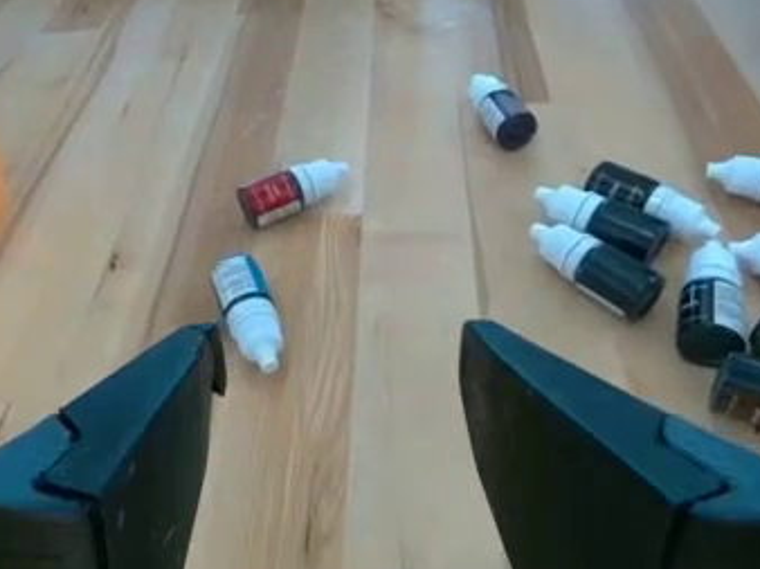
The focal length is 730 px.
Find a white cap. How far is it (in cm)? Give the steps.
Position in the image: (567, 203)
Endpoints: (536, 196), (592, 212)
Apparent span = √((592 - 536)² + (212 - 196)²) = 58 px
True span ≈ 2.2 cm
Distance from the camera = focal length · true span / apparent span = 730 · 2.2 / 58 = 27.7 cm
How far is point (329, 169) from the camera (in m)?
0.310
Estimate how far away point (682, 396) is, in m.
0.224
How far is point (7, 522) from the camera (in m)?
0.046
